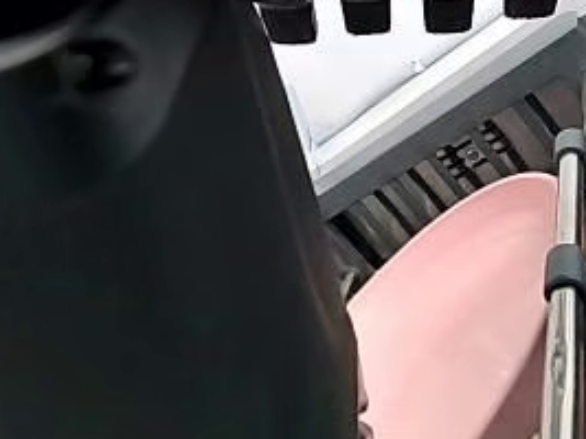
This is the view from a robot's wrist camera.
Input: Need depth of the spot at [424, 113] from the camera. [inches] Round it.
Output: 15
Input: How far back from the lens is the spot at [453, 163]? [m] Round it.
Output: 0.38
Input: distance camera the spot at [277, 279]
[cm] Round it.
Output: 7
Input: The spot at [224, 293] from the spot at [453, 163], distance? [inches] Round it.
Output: 13
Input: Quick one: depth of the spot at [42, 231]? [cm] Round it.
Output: 5
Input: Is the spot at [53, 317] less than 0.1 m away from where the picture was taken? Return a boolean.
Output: true
